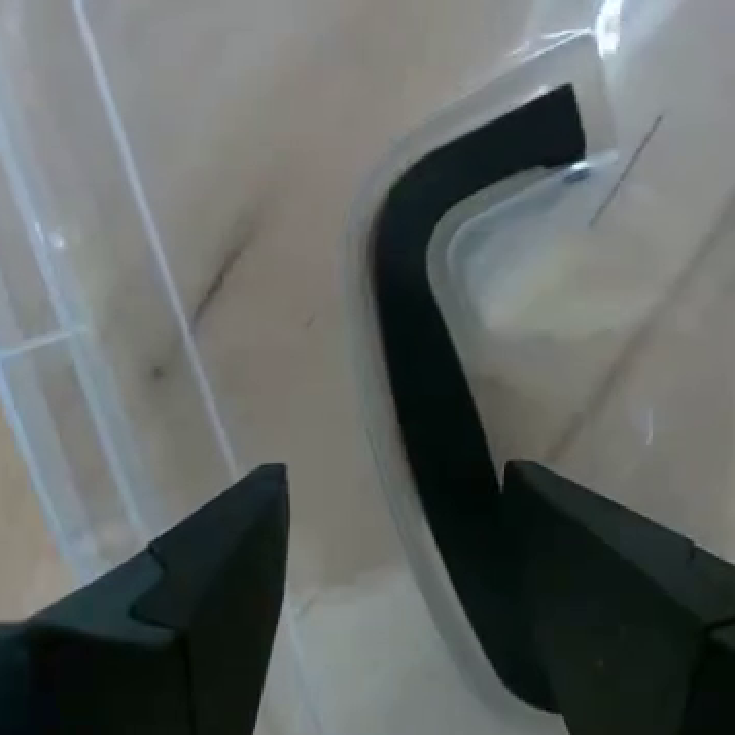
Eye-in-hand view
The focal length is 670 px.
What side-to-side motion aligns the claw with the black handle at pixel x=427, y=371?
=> About 0.6 cm to the right.
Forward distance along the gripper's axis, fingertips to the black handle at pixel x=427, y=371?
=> It's 0.9 cm.
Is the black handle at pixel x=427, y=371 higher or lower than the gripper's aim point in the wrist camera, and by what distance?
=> Offset is 1.8 cm up.
